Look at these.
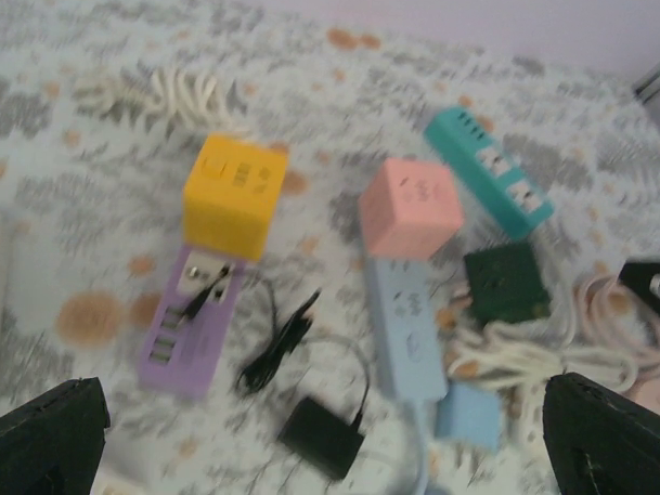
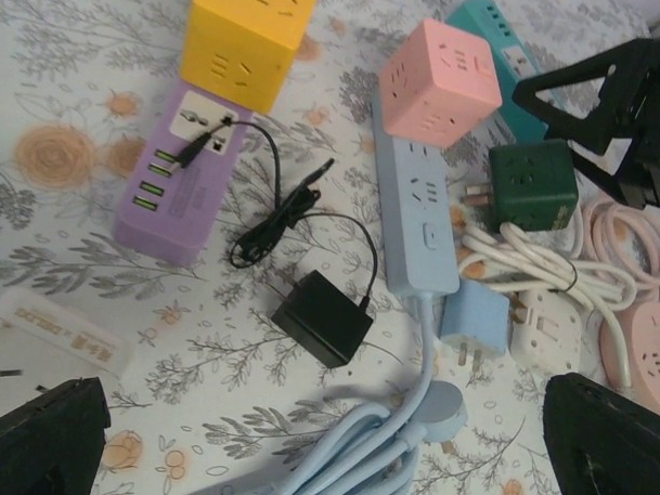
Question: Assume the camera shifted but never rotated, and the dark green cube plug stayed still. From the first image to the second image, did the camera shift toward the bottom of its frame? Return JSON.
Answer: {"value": "yes"}

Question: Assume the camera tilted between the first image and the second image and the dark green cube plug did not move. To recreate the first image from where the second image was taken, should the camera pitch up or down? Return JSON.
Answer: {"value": "up"}

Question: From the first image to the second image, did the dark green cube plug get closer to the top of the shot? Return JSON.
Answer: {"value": "yes"}

